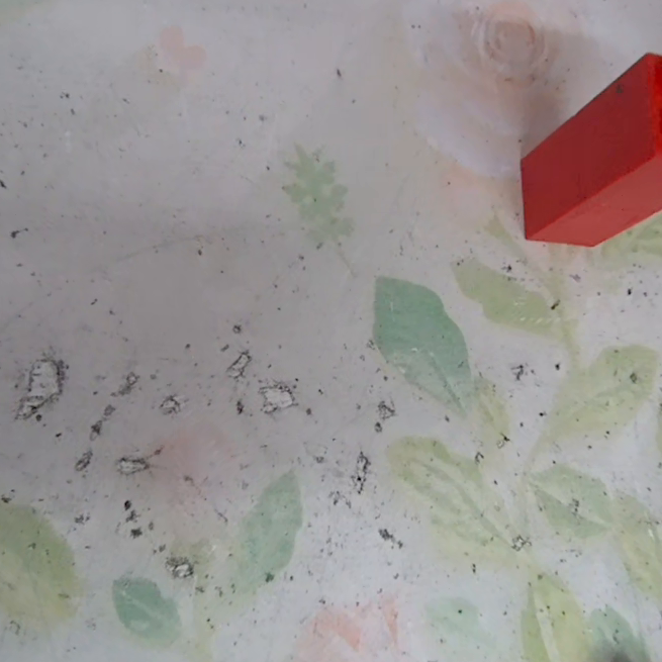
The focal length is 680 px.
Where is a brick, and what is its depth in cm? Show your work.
Pixel: (648, 143)
Edges: (596, 96), (658, 212)
Size in the image = √((658 − 596)² + (212 − 96)²) = 132 px
Real size ≈ 4.2 cm
Distance = focal length × real size / size in the image = 680 × 4.2 / 132 = 21.6 cm
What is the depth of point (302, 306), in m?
0.234
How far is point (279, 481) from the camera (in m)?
0.220
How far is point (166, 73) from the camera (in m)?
0.233
